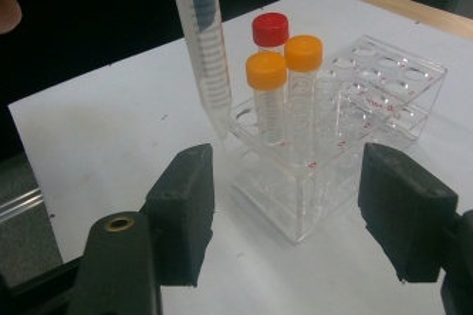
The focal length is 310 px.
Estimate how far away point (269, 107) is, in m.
0.170
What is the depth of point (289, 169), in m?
0.174
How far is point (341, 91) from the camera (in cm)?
22.2
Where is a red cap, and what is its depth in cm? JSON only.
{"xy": [270, 24], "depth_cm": 17.0}
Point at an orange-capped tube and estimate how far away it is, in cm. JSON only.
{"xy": [266, 64], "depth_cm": 15.3}
